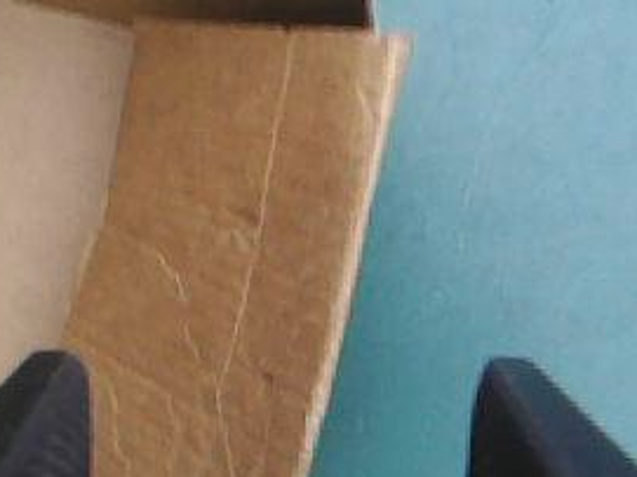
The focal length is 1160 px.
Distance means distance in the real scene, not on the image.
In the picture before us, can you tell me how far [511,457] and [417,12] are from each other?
0.237m

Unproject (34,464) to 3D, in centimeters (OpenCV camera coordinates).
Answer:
(-2.4, 1.9, 9.7)

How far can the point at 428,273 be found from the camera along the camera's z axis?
32.6 cm

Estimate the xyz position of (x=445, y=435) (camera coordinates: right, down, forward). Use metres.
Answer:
(0.034, 0.053, 0.325)

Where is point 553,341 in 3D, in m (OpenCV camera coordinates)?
(0.064, 0.028, 0.325)

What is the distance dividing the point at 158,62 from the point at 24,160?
0.189 ft

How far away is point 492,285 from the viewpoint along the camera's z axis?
325mm

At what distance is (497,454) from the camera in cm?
11.0

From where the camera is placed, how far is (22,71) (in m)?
0.325

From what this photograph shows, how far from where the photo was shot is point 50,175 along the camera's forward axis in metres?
0.324

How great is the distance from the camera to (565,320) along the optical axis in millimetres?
325

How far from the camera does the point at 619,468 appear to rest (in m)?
0.099

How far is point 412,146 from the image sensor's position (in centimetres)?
32.6

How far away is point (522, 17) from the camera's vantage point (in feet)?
1.071

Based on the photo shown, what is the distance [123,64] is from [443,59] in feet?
0.297

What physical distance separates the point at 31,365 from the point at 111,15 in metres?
0.214
